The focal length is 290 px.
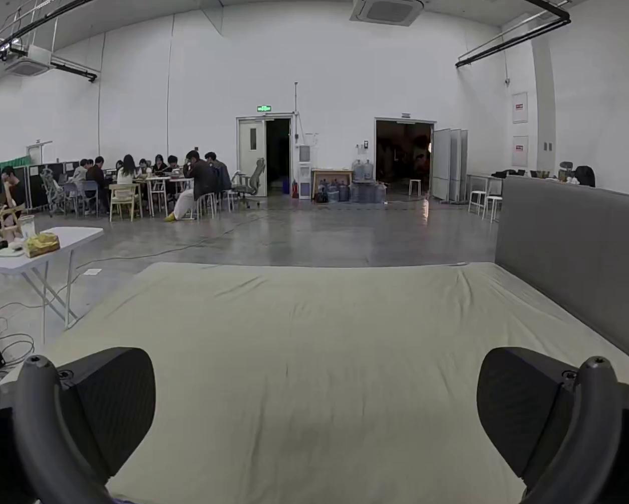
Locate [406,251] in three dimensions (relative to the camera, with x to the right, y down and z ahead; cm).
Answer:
(111.0, 0.9, 337.1)

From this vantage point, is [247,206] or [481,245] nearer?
[481,245]

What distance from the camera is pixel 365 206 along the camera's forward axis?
6076 mm

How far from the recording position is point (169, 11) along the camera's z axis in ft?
16.744

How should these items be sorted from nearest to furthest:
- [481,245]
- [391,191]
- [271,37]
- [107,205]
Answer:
[481,245]
[107,205]
[271,37]
[391,191]

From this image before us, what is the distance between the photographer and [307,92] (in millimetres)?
6262

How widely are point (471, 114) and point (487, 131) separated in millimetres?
681

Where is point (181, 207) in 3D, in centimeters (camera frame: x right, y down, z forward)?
(-227.4, -71.4, 449.3)

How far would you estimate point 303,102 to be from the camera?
20.814 ft

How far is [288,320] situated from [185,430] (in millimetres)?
548

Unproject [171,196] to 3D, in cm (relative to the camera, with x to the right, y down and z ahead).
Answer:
(-280.0, -101.3, 505.2)

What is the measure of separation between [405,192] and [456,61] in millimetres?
4070

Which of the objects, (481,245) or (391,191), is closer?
(481,245)

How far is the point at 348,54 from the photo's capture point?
234.54 inches

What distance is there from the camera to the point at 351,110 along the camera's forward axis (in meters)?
6.444

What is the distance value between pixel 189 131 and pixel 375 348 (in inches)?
288.91

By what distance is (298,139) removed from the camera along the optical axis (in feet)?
21.720

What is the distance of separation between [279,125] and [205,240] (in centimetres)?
430.5

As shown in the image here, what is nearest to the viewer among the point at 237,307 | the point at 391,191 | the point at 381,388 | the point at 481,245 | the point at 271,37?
the point at 381,388

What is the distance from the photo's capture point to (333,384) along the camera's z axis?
2.344 ft

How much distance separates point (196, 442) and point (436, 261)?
2957mm

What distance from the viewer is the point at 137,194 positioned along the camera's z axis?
4786 mm

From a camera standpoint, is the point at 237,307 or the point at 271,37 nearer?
the point at 237,307
